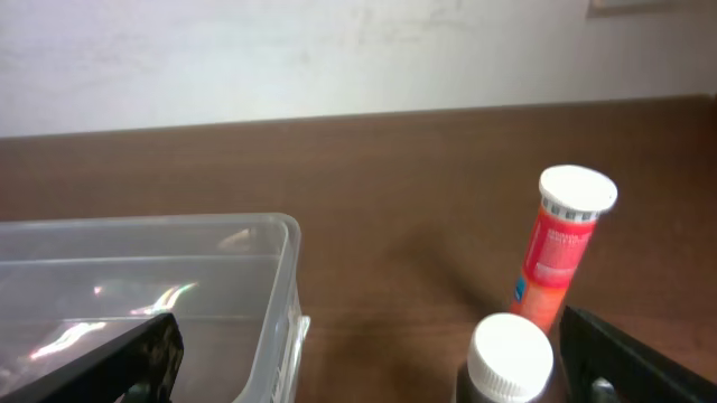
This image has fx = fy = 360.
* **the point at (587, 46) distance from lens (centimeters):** 52.5
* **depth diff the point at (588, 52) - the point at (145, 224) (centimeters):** 30.1
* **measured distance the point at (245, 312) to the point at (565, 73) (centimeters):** 56.0
